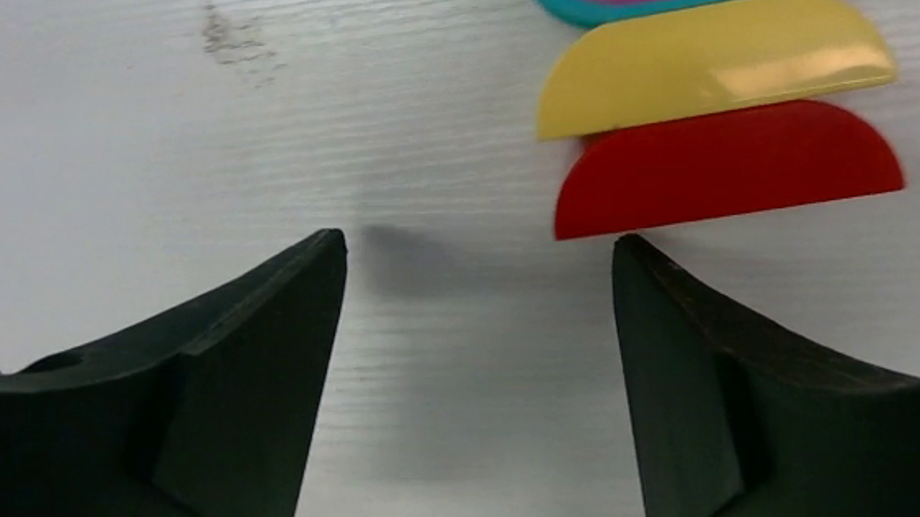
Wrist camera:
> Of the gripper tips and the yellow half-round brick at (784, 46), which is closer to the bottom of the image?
The gripper tips.
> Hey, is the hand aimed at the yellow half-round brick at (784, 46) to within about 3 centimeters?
No.
